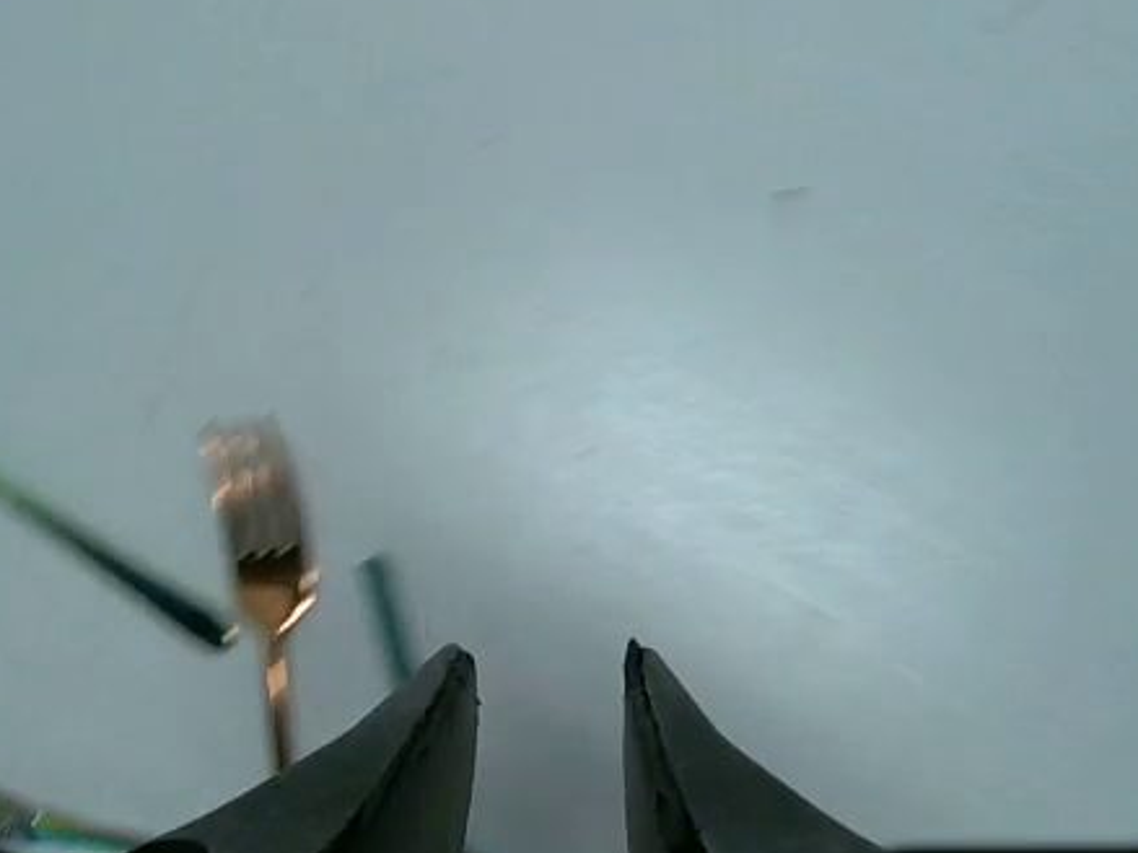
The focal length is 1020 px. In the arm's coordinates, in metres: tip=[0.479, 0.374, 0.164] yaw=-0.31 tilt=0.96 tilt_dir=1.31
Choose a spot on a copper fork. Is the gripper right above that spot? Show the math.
Copper fork: pixel (257, 543)
Where the gripper would land: (603, 648)
Offset right in the image ≈ -0.100 m
Offset up in the image ≈ 0.030 m
Image right, in the arm's axes = (cos(yaw), sin(yaw)) = (cos(-0.31), sin(-0.31)) = (0.952, -0.305)
Image up, in the arm's axes = (-sin(yaw), cos(yaw)) = (0.305, 0.952)
Move = offset right × image right + offset up × image up = -0.100 × (0.952, -0.305) + 0.030 × (0.305, 0.952) = (-0.086, 0.059) m
Target = tip + move = (0.479, 0.374) + (-0.086, 0.059) = (0.393, 0.433) m
Distance to move = √((-0.086)² + 0.059²) = 0.104 m
Lined up (within 0.02 m)? 0.104 ≥ 0.02, so no
